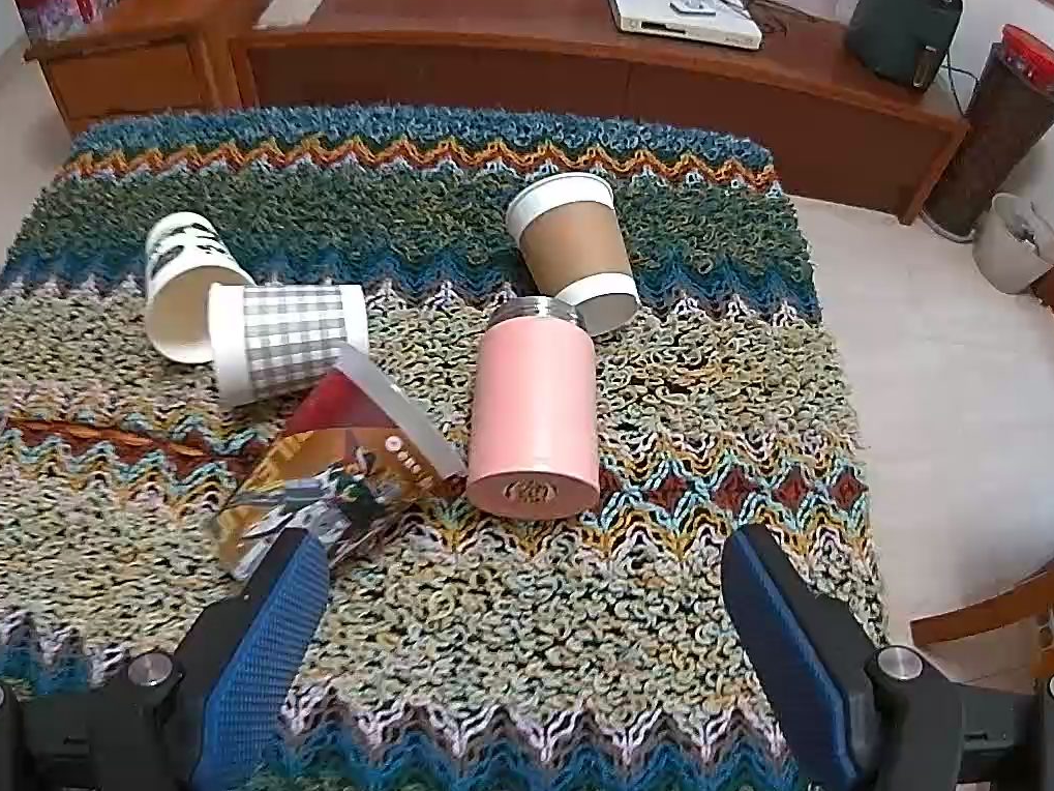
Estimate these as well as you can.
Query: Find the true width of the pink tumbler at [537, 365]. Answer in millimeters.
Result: 59
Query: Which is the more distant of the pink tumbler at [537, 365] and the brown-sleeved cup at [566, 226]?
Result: brown-sleeved cup
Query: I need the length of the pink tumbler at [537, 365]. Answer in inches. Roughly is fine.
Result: 5
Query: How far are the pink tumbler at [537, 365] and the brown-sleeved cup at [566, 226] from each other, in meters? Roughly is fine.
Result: 0.10
